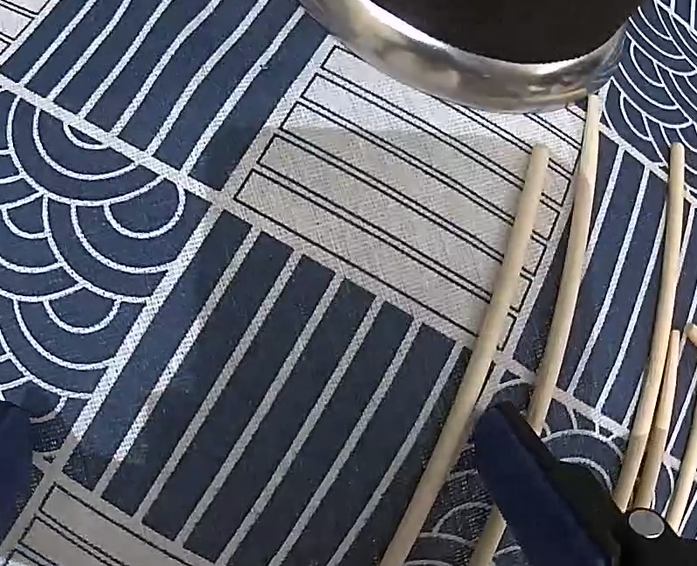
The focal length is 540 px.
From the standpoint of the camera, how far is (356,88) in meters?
0.128

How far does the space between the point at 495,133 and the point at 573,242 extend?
1.36 inches

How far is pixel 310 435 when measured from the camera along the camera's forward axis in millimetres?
114

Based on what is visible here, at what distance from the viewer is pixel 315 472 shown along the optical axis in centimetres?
11.3

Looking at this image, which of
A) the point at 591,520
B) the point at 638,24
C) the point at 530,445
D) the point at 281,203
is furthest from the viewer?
the point at 638,24

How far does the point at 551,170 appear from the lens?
13.5 centimetres

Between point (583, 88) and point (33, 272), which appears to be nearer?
point (33, 272)

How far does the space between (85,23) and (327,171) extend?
0.253 feet

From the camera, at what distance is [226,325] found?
0.375ft

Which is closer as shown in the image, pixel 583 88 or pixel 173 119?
pixel 173 119

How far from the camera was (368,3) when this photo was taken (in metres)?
0.122

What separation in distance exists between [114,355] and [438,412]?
7.4cm

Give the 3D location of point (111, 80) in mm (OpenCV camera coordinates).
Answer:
(-58, -51, 118)

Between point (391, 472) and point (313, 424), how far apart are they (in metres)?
0.021

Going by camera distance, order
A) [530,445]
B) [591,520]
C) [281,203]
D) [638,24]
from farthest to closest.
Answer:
[638,24], [281,203], [530,445], [591,520]

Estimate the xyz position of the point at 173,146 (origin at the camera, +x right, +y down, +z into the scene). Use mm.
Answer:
(-40, -32, 118)

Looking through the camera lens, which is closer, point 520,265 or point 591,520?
point 591,520

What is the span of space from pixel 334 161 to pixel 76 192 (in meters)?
0.062

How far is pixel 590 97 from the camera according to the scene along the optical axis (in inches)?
5.57

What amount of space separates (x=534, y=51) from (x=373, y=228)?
0.206 ft

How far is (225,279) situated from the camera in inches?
4.56

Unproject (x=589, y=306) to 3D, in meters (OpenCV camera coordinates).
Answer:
(0.063, 0.006, 0.131)

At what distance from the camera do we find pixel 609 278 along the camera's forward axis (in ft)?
0.437
